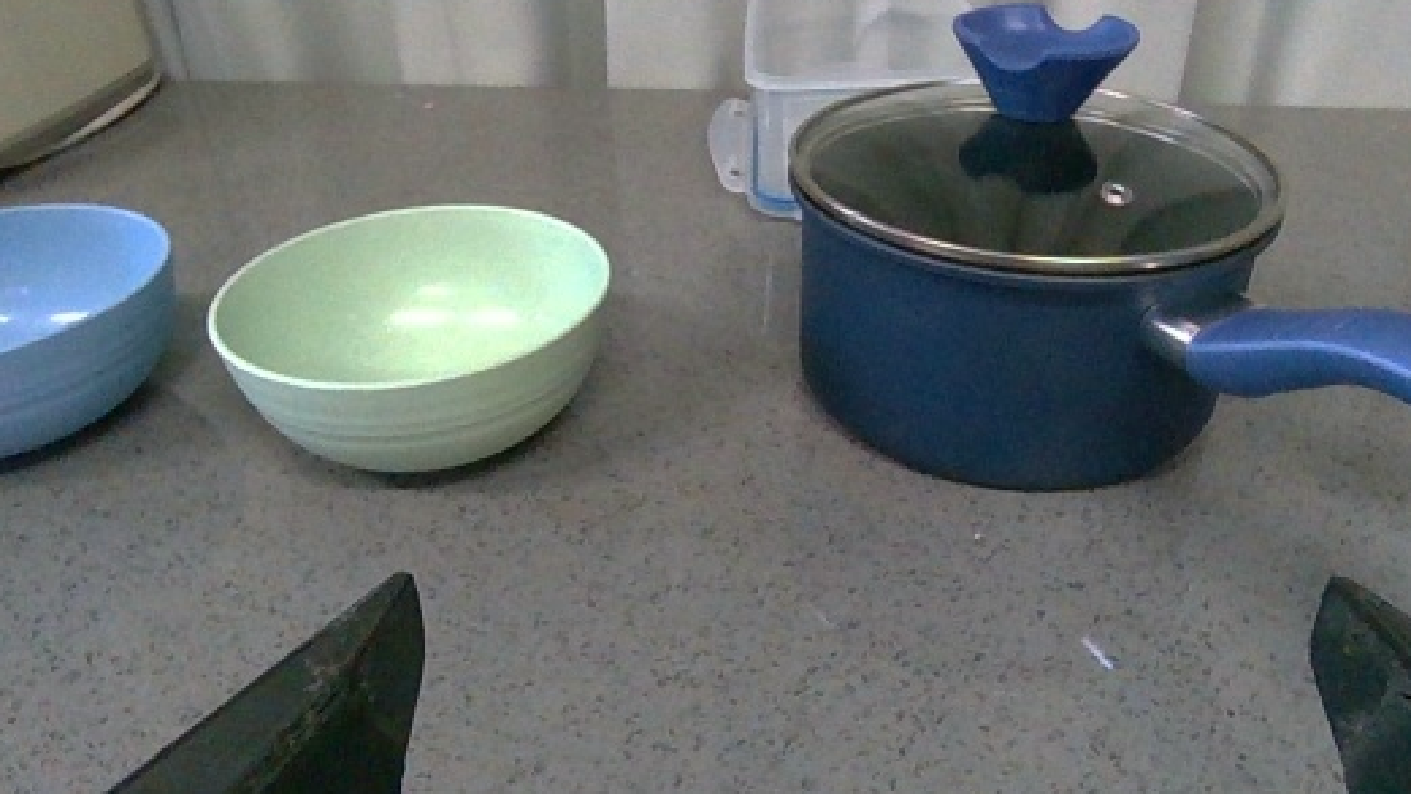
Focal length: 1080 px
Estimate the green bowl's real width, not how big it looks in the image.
12.5 cm

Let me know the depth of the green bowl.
43.3 cm

